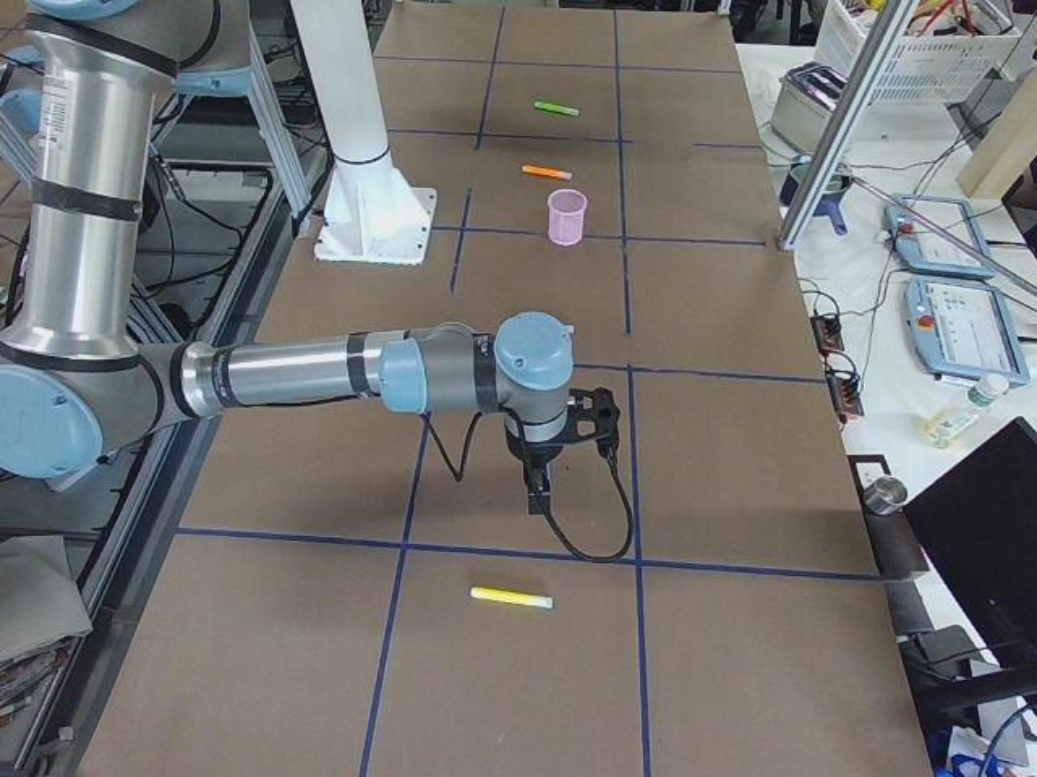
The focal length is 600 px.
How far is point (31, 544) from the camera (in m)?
1.697
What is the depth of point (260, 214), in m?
2.610
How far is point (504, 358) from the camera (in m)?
0.571
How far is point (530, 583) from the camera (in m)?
0.990
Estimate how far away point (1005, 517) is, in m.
0.807
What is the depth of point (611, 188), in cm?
158.0
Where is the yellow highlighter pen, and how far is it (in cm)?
(486, 594), 97.0 cm
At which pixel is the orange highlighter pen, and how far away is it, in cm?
(529, 169), 161.3 cm
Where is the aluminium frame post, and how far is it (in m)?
(853, 104), 1.130 m
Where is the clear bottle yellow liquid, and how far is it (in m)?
(943, 428), 1.210 m
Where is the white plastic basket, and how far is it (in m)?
(945, 50), 1.844 m
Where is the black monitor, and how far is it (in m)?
(974, 526), 0.860 m
